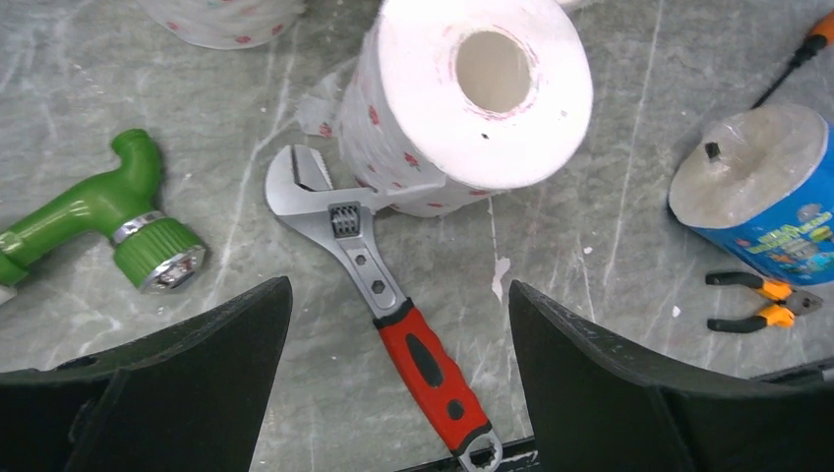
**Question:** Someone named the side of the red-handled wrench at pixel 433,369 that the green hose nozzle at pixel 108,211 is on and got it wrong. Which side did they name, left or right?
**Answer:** right

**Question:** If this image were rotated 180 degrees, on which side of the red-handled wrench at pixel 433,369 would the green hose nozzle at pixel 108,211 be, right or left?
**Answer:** right

